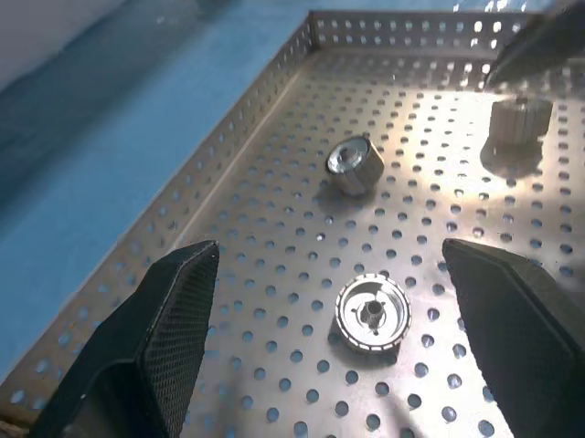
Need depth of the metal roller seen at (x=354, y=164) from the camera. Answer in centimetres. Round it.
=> 23
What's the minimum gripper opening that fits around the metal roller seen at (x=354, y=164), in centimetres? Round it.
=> 3
